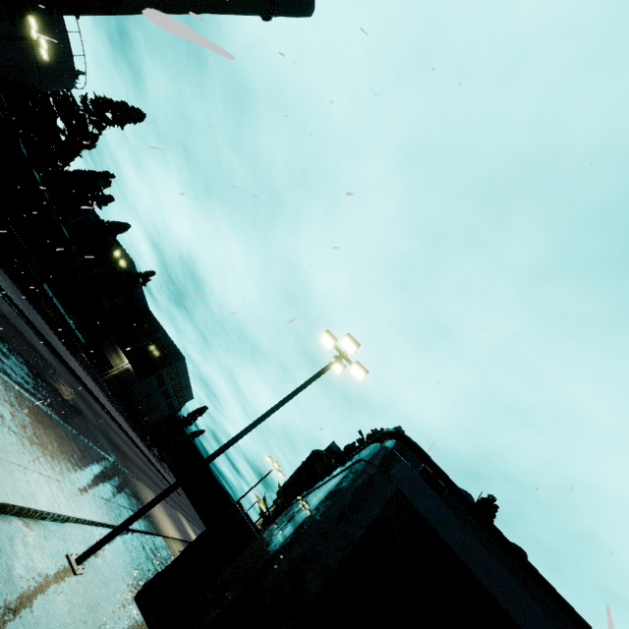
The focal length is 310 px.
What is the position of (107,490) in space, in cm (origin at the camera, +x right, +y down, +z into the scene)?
(-942, 803, 1432)

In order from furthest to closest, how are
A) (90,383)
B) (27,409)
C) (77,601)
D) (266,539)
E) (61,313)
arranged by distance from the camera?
(90,383)
(61,313)
(27,409)
(77,601)
(266,539)

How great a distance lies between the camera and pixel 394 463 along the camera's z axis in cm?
131

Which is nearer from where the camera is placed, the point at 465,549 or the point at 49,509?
the point at 465,549

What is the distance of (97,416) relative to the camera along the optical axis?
28.3m

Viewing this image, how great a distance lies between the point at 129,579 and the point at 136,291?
224ft

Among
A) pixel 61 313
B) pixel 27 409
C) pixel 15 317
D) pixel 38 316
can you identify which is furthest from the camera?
pixel 61 313

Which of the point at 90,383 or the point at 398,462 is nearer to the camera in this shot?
the point at 398,462

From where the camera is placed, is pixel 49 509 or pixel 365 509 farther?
pixel 49 509

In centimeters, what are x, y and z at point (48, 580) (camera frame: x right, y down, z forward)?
(-539, 539, 637)

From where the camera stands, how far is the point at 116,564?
34.3 ft

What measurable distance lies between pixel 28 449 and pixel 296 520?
11.0 m

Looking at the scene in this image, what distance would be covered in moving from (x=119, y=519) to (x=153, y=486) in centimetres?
2980

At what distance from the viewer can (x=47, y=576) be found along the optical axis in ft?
21.1

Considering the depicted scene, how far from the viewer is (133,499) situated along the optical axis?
18859mm

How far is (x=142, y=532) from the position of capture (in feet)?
53.7

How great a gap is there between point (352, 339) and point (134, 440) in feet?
157

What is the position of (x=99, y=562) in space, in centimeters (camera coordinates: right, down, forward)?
(-633, 732, 927)

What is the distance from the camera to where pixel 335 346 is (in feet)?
42.9

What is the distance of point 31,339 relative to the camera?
67.2 feet

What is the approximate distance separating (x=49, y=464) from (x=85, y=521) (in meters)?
2.13

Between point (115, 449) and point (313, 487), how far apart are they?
31.1m

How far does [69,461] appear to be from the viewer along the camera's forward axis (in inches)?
455
